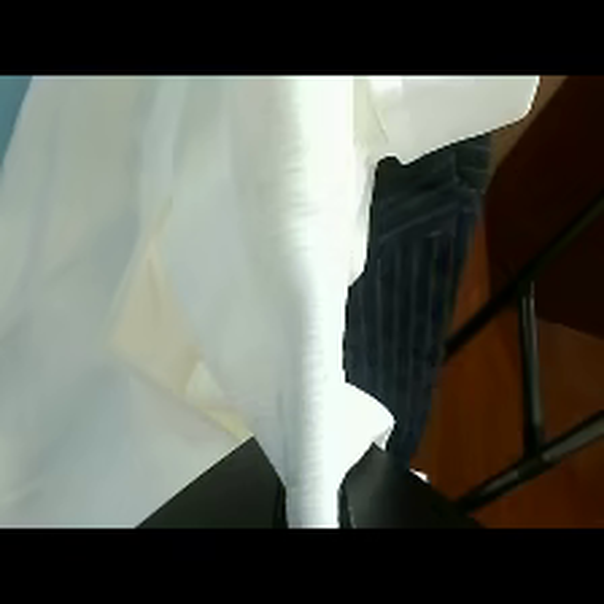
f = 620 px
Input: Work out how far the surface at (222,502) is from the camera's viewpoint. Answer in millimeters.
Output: 114 mm
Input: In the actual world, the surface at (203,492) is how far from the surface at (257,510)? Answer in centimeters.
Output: 1.1 cm
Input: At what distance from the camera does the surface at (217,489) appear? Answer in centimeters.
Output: 12.0 cm
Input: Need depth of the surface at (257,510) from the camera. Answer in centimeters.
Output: 11.9 cm
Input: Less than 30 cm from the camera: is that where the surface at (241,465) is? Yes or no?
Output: Yes
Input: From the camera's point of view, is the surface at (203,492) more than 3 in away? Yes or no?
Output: Yes
